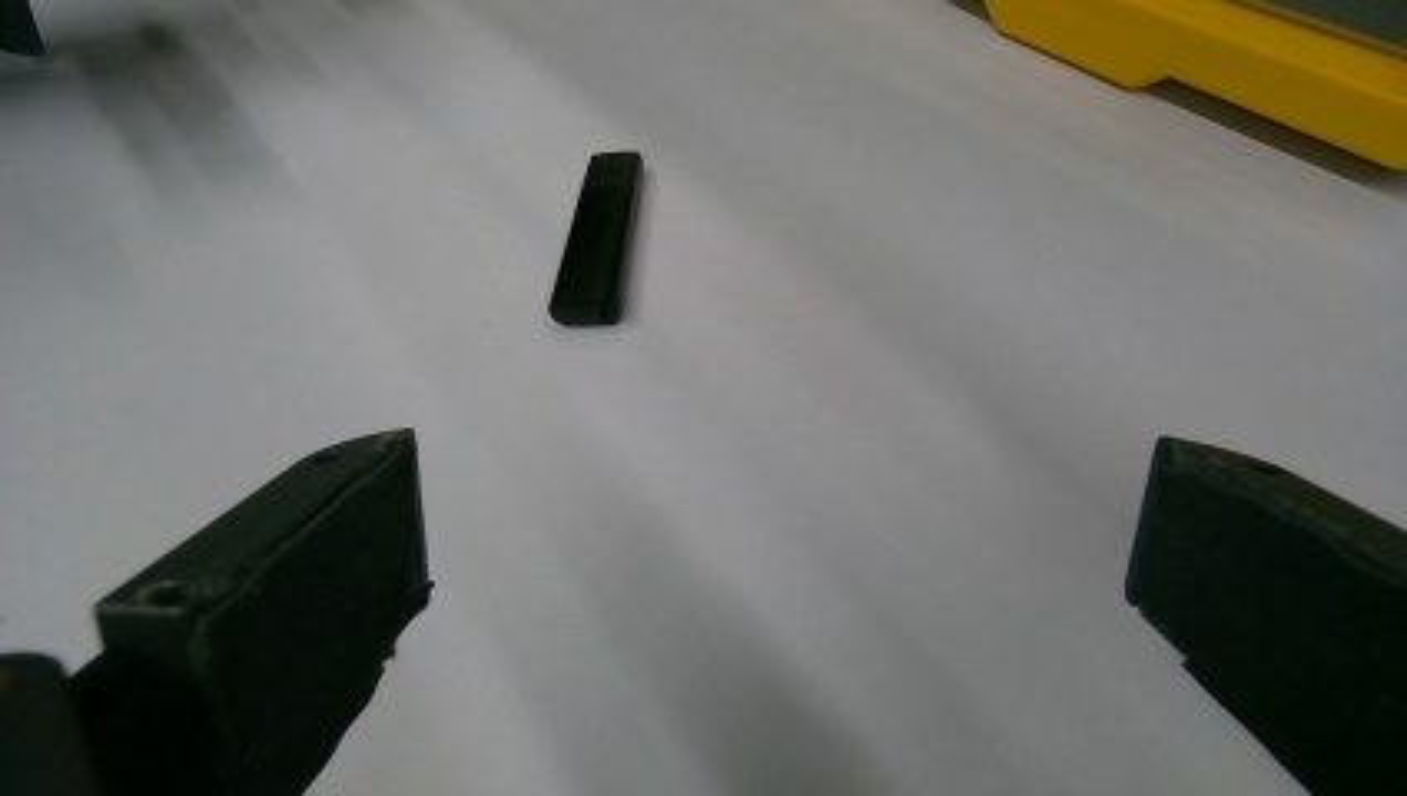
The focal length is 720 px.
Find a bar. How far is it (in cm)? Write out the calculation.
Location: (595, 237)
Edge pixels: (569, 233), (631, 246)
Apparent size = √((631 - 569)² + (246 - 233)²) = 63 px
Real size ≈ 1.8 cm
Distance from the camera = focal length × real size / apparent size = 720 × 1.8 / 63 = 20.6 cm
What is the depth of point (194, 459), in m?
0.18
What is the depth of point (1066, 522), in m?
0.14
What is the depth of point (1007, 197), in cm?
19.5
